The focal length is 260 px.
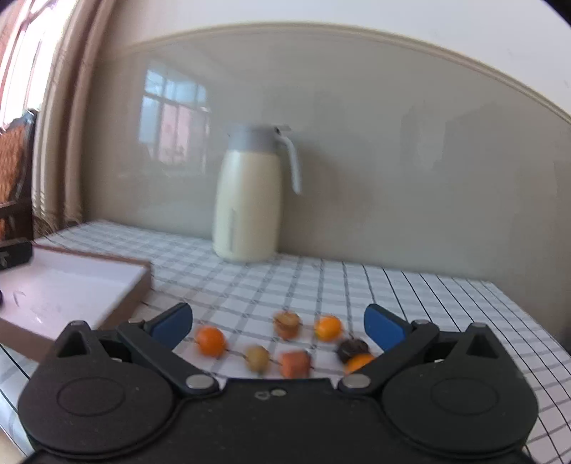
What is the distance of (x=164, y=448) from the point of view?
3.4cm

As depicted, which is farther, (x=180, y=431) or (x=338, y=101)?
(x=338, y=101)

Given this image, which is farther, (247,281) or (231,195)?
(231,195)

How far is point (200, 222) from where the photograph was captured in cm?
65.6

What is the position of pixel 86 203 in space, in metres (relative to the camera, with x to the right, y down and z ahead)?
(-0.646, -0.131, 0.711)

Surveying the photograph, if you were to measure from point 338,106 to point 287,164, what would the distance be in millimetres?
180

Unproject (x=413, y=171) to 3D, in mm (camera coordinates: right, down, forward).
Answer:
(304, -164, 537)

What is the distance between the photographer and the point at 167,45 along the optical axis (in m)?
0.555

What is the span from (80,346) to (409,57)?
0.732 m

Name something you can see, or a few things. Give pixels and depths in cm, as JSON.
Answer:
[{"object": "reddish cube", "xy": [294, 364], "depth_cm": 24.0}, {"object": "tray", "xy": [71, 286], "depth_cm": 32.4}]

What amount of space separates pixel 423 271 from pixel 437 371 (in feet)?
2.019

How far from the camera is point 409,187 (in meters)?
0.548

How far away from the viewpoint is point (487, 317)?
1.231ft

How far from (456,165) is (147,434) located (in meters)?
0.686

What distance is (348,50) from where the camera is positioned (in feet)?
1.615

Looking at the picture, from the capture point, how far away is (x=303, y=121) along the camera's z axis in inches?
21.86

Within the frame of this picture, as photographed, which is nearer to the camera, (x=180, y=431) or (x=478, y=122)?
(x=180, y=431)

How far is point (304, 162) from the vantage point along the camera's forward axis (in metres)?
0.578
